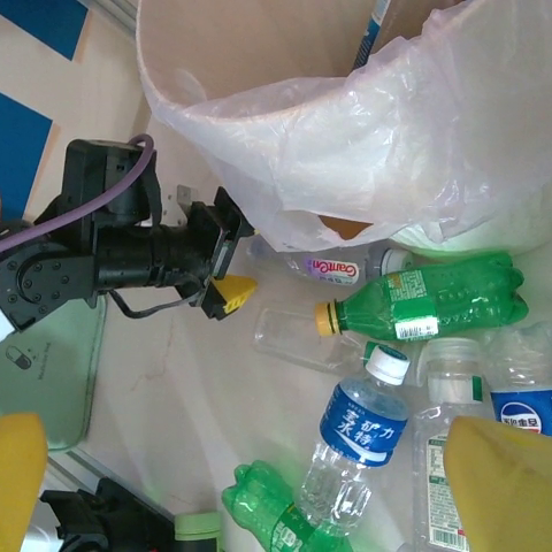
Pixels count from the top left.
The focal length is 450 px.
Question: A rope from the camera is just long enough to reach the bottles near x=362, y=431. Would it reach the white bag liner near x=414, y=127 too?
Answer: Yes.

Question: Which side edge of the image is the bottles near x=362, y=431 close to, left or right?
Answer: Right.

